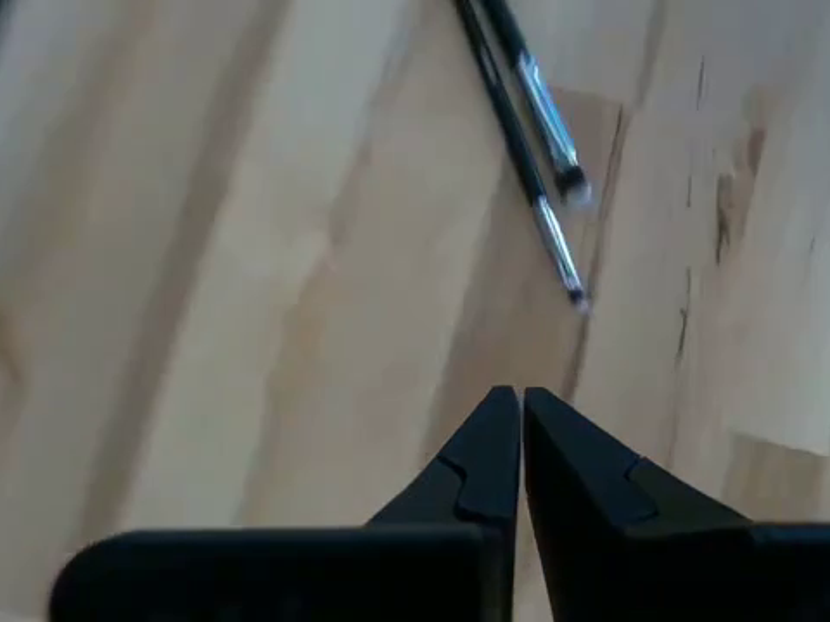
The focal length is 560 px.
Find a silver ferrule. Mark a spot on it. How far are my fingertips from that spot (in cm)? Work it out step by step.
Where the fingertips would meet: at (528, 406), depth ~ 10.9 cm
Silver ferrule: at (557, 137), depth ~ 19.6 cm
Ahead = object depth - fingertip depth = 19.6 - 10.9 = 8.7 cm
Right of the fingertips ~ 1.9 cm
Down from the fingertips ~ -7.9 cm
Total distance = sqrt(ahead**2 + right**2 + down**2) = sqrt(8.7**2 + 1.9**2 + (-7.9)**2) = 11.9 cm
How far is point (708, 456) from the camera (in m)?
0.186
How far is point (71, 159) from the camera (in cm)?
19.4
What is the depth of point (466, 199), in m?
0.195
